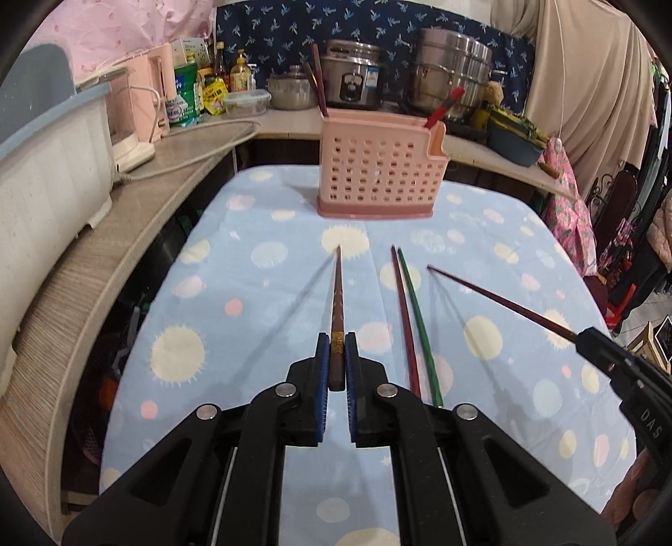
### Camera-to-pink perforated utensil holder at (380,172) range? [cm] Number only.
32.3

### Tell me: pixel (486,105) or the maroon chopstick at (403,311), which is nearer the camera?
maroon chopstick at (403,311)

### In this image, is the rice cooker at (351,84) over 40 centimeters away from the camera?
yes

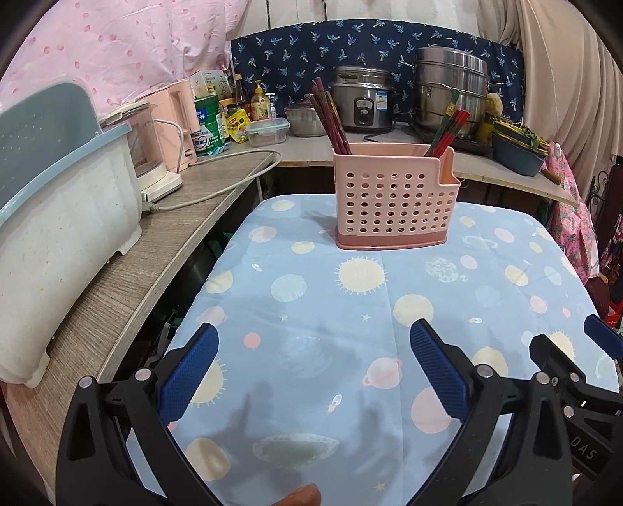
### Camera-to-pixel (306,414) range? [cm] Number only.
18.2

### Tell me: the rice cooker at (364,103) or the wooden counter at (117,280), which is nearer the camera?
wooden counter

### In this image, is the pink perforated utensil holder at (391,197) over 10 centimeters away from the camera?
yes

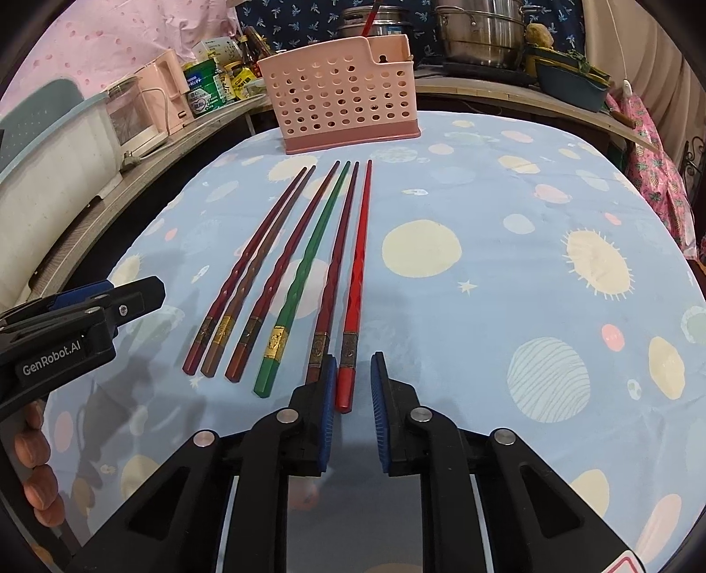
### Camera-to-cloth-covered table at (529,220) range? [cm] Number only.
17.3

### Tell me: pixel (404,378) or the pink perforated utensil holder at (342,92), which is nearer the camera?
pixel (404,378)

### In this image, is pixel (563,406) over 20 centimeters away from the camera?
no

